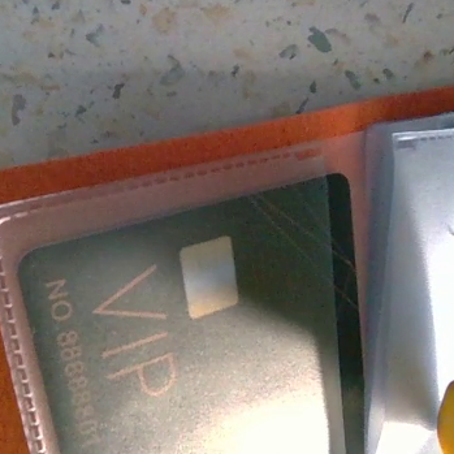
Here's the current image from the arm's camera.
Give the two-axis move, ignoring depth, that centers the gripper on the card holder at column 191, row 159. Use centimetres.
Shift it 0.1 cm to the right and 4.6 cm up.
